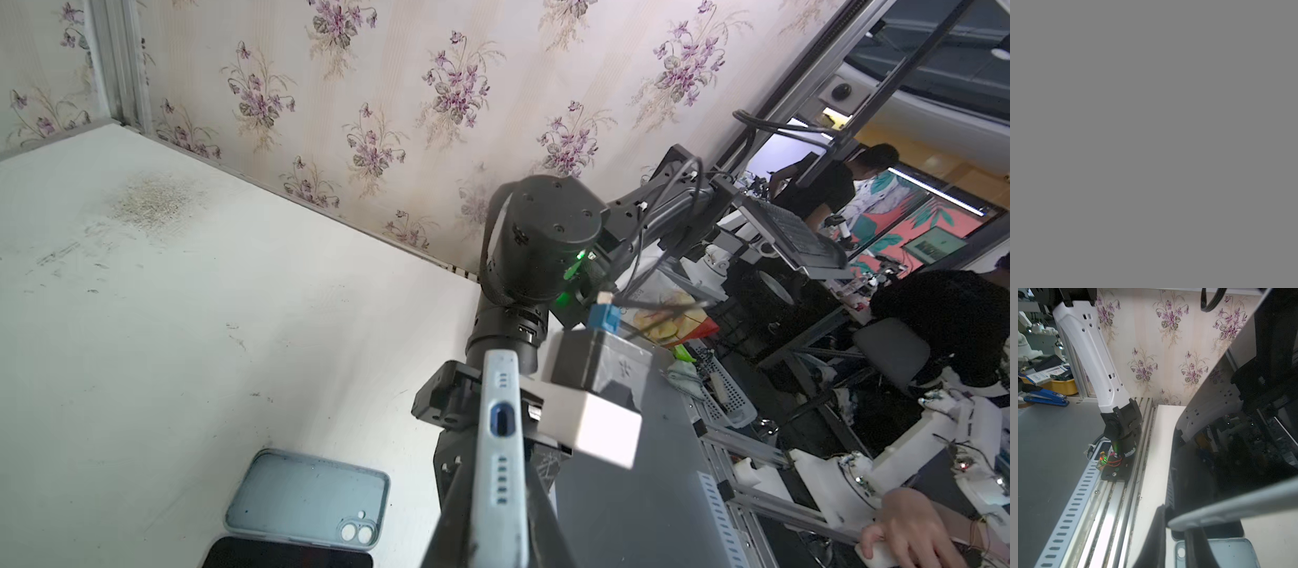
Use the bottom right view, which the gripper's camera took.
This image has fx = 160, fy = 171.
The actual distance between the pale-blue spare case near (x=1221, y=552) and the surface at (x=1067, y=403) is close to 69.1 cm.
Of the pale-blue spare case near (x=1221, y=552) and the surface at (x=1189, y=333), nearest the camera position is the pale-blue spare case near (x=1221, y=552).
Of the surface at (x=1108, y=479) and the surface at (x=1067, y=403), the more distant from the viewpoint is the surface at (x=1067, y=403).
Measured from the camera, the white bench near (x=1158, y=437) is 52.4 cm away.
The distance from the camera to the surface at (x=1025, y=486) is 40.5 cm.
